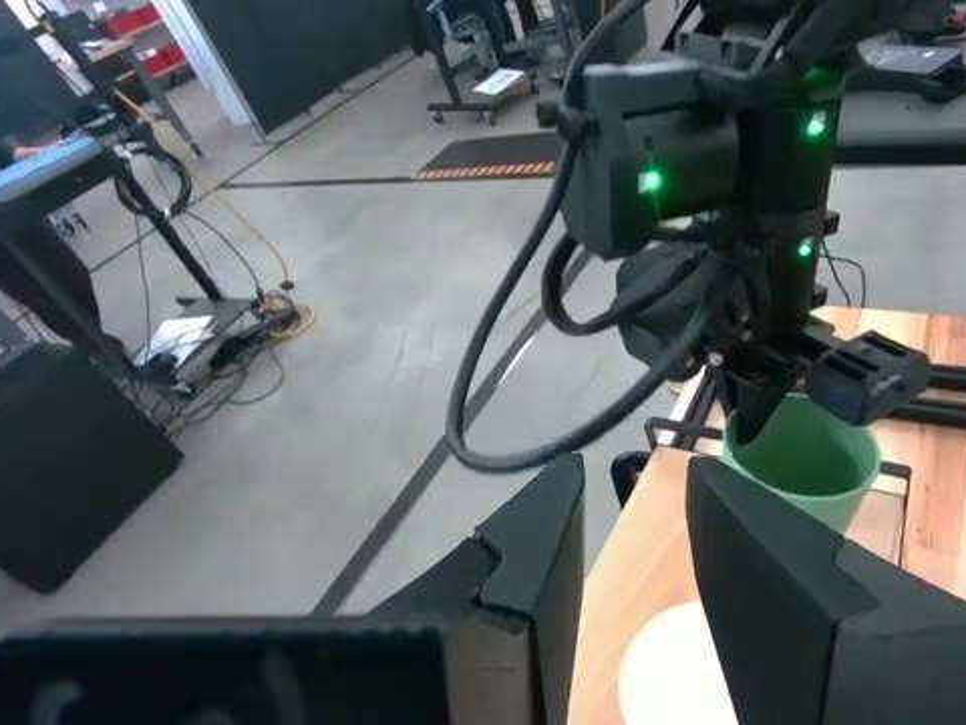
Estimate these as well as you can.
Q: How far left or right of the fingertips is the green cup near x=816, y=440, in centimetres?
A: That's 13.4 centimetres to the right.
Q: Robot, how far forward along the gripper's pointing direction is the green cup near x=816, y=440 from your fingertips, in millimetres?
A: Around 261 millimetres forward.
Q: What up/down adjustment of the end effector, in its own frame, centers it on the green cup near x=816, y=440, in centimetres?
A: Go 12.0 centimetres down.
